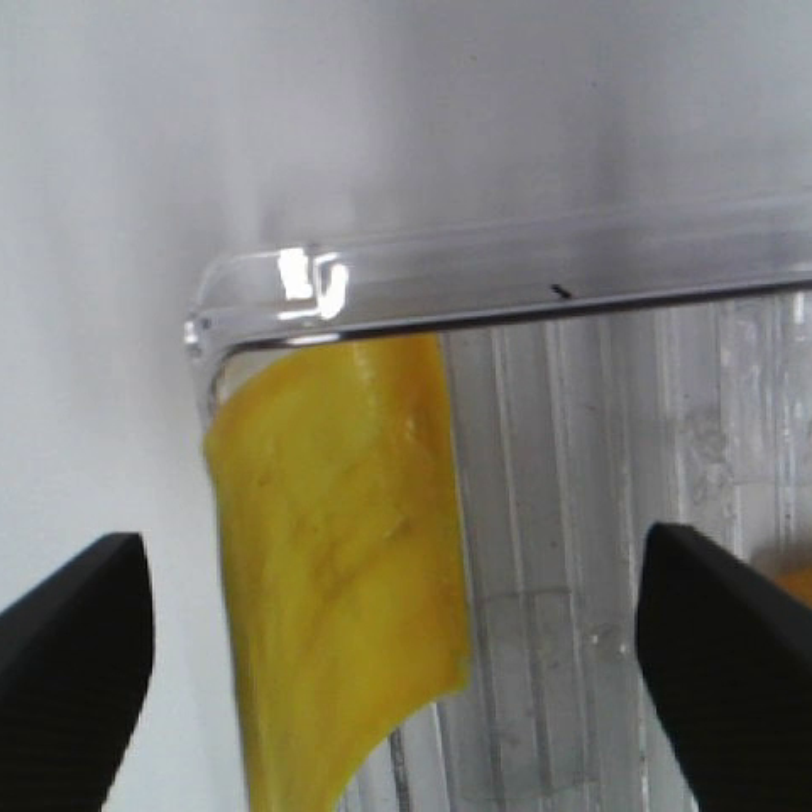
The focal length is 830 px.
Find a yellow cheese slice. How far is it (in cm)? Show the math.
Pixel: (330, 452)
Endpoints: (316, 346), (368, 753)
Size in the image = sqrt((368 - 316)^2 + (753 - 346)^2) = 410 px
True size ≈ 8.2 cm
Depth = focal length * true size / size in the image = 830 * 8.2 / 410 = 16.6 cm
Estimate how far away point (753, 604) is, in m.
0.093
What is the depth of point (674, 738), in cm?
11.0
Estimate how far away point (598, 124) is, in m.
0.161
